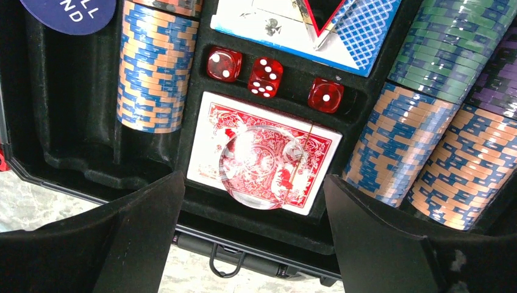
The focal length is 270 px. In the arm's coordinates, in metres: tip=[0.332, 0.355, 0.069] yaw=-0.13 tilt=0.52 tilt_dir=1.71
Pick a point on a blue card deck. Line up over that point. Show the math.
Blue card deck: pixel (359, 36)
Where the gripper would land: (261, 157)
Error right in the picture ~ 0.054 m
Error up in the picture ~ 0.074 m
Picture right, in the arm's axes = (cos(yaw), sin(yaw)) = (cos(-0.13), sin(-0.13)) = (0.992, -0.130)
Picture up, in the arm's axes = (-sin(yaw), cos(yaw)) = (0.130, 0.992)
Move = error right * picture right + error up * picture up = 0.054 * (0.992, -0.130) + 0.074 * (0.130, 0.992) = (0.063, 0.066) m
Target = tip + move = (0.332, 0.355) + (0.063, 0.066) = (0.395, 0.421) m
Length of the move = sqrt(0.063**2 + 0.066**2) = 0.091 m
Lined up before the move (within 0.02 m)? 0.091 >= 0.02, so no
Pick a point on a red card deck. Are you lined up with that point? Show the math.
Red card deck: pixel (210, 146)
Where the gripper would land: (261, 157)
Error right in the picture ~ -0.034 m
Error up in the picture ~ 0.007 m
Picture right, in the arm's axes = (cos(yaw), sin(yaw)) = (cos(-0.13), sin(-0.13)) = (0.992, -0.130)
Picture up, in the arm's axes = (-sin(yaw), cos(yaw)) = (0.130, 0.992)
Move = error right * picture right + error up * picture up = -0.034 * (0.992, -0.130) + 0.007 * (0.130, 0.992) = (-0.033, 0.011) m
Target = tip + move = (0.332, 0.355) + (-0.033, 0.011) = (0.299, 0.366) m
Length of the move = sqrt((-0.033)**2 + 0.011**2) = 0.035 m
Lined up (within 0.02 m)? 0.035 >= 0.02, so no
